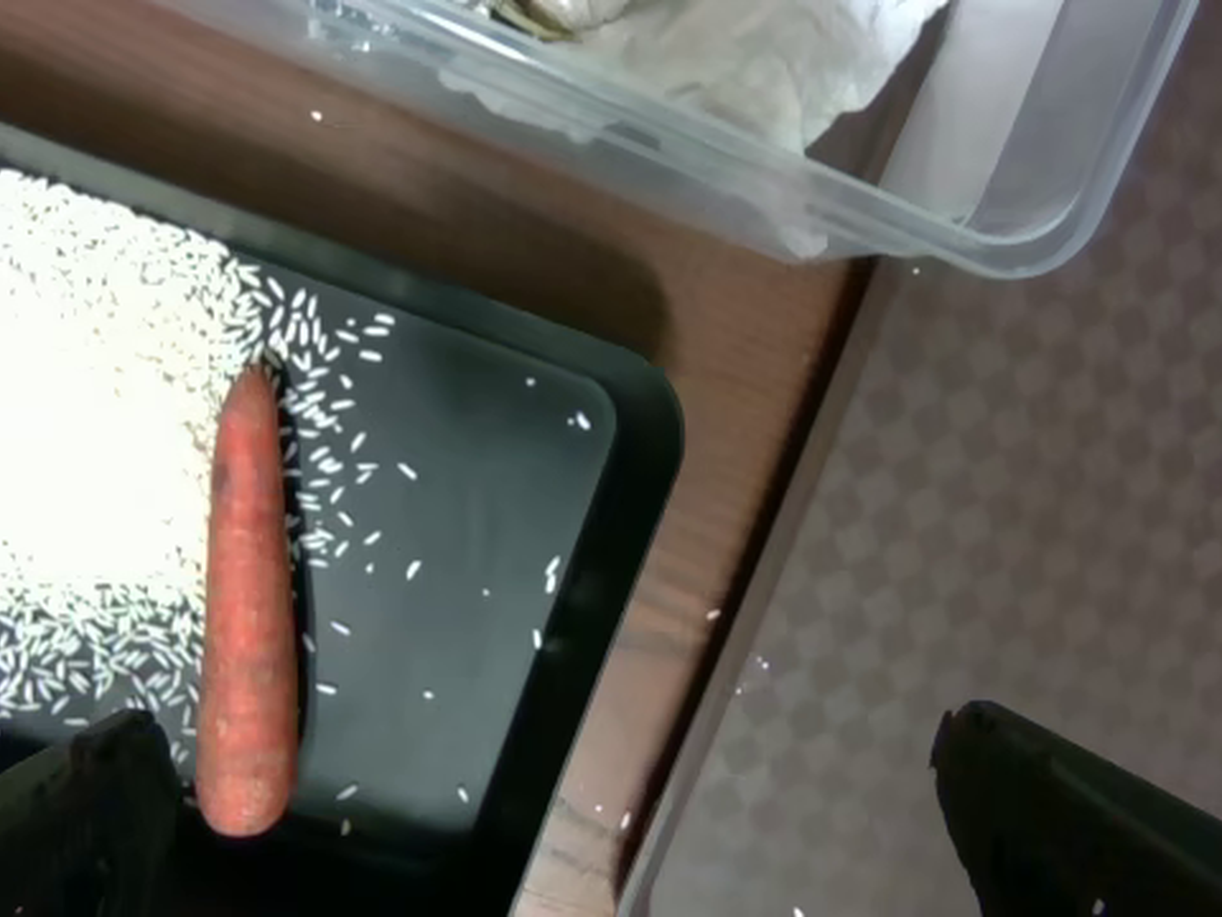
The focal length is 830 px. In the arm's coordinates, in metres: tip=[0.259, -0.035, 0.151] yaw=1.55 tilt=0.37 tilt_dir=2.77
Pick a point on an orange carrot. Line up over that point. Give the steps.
Orange carrot: at (250, 666)
Where the gripper would land: (475, 514)
Gap right in the image: about -0.062 m
Gap up in the image: about -0.037 m
Image right, in the arm's axes = (cos(yaw), sin(yaw)) = (cos(1.55), sin(1.55)) = (0.021, 1.000)
Image up, in the arm's axes = (-sin(yaw), cos(yaw)) = (-1.000, 0.021)
Move = gap right * image right + gap up * image up = -0.062 * (0.021, 1.000) + (-0.037) * (-1.000, 0.021) = (0.036, -0.063) m
Goal = tip + move = (0.259, -0.035) + (0.036, -0.063) = (0.295, -0.098) m
Length of the move = sqrt(0.036^2 + (-0.063)^2) = 0.073 m
Lined up before the move (within 0.02 m)? 0.073 >= 0.02, so no
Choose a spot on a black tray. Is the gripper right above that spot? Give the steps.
Black tray: at (533, 495)
Where the gripper would land: (475, 514)
Gap right in the image: about 0.018 m
Gap up in the image: about 0.006 m
Image right, in the arm's axes = (cos(yaw), sin(yaw)) = (cos(1.55), sin(1.55)) = (0.021, 1.000)
Image up, in the arm's axes = (-sin(yaw), cos(yaw)) = (-1.000, 0.021)
Move = gap right * image right + gap up * image up = 0.018 * (0.021, 1.000) + 0.006 * (-1.000, 0.021) = (-0.006, 0.018) m
Goal = tip + move = (0.259, -0.035) + (-0.006, 0.018) = (0.253, -0.017) m
Length of the move = sqrt((-0.006)^2 + 0.018^2) = 0.019 m
Lined up (within 0.02 m)? 0.019 < 0.02, so yes
